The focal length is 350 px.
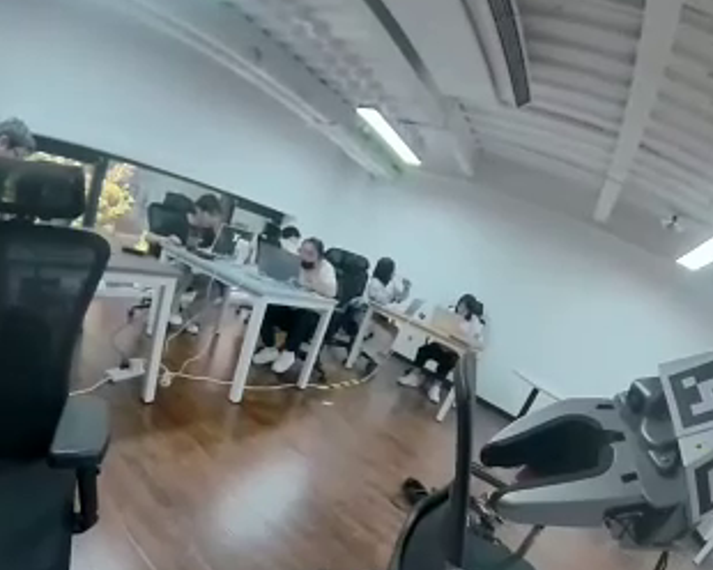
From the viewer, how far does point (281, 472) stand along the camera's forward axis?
150.0 cm

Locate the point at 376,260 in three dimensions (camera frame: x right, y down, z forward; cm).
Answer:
(28.0, -35.3, 514.9)

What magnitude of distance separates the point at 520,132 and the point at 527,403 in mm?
2834

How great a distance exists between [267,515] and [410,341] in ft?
12.29

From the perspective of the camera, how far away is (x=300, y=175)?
4842 mm

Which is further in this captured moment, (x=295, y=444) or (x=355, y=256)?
(x=355, y=256)

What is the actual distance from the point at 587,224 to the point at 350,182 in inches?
132.40

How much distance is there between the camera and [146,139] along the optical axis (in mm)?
3093

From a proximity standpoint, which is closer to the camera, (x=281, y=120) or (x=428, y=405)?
(x=428, y=405)

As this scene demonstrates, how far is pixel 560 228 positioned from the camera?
4086 millimetres

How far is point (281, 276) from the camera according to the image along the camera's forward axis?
238.0 cm

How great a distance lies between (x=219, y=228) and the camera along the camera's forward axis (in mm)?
2607

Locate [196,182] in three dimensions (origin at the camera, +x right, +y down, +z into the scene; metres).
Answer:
(-1.710, -1.195, 3.729)

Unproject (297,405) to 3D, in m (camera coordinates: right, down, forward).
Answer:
(-0.416, 0.836, 2.307)

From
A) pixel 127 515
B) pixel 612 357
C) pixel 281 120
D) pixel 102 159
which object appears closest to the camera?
pixel 127 515

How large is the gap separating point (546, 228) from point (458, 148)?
1.41 m

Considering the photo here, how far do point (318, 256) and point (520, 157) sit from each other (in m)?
3.13

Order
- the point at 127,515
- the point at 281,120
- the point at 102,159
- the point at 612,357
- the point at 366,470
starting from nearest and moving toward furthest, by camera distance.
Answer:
the point at 127,515, the point at 366,470, the point at 102,159, the point at 612,357, the point at 281,120

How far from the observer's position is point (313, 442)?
1.90 metres

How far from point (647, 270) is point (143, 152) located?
542.0 cm

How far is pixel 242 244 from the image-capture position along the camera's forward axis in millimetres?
2506

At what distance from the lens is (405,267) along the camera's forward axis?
4.90m

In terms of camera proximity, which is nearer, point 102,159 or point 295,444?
point 295,444
